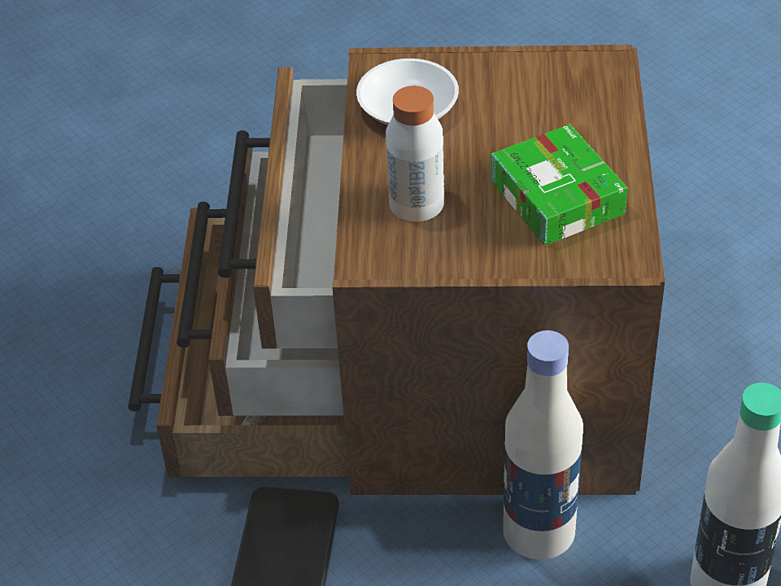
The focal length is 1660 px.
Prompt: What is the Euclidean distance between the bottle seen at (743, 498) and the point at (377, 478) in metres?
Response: Approx. 0.3 m

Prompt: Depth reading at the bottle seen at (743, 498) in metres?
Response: Approx. 1.2 m

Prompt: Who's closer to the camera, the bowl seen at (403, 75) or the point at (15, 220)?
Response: The bowl seen at (403, 75)

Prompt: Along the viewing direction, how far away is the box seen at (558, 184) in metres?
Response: Approx. 1.3 m

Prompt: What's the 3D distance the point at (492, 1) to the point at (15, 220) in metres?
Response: Approx. 0.6 m

